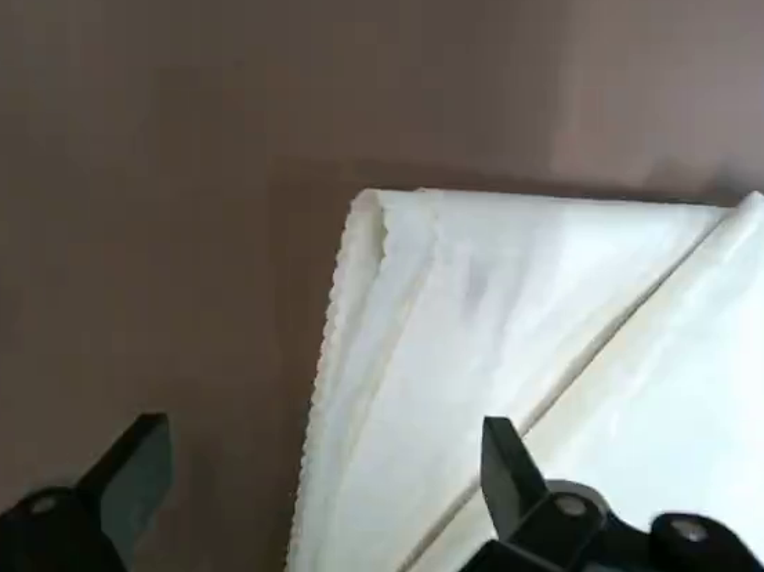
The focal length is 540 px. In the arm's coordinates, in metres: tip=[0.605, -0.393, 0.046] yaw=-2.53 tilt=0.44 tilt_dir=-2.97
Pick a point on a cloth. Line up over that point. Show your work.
Cloth: at (626, 329)
Going straight down, the gripper lands at: (286, 351)
Gap right in the image ≈ 0.151 m
Gap up in the image ≈ -0.012 m (measured parallel to the ground, though from here the point appears above the landing spot)
Image right, in the arm's axes = (cos(yaw), sin(yaw)) = (cos(-2.53), sin(-2.53)) = (-0.819, -0.574)
Image up, in the arm's axes = (-sin(yaw), cos(yaw)) = (0.574, -0.819)
Move = gap right · image right + gap up · image up = 0.151 · (-0.819, -0.574) + (-0.012) · (0.574, -0.819) = (-0.131, -0.077) m
Target = tip + move = (0.605, -0.393) + (-0.131, -0.077) = (0.474, -0.470) m
Distance to move = √((-0.131)² + (-0.077)²) = 0.152 m
Lined up before the move (within 0.02 m)? 0.152 ≥ 0.02, so no
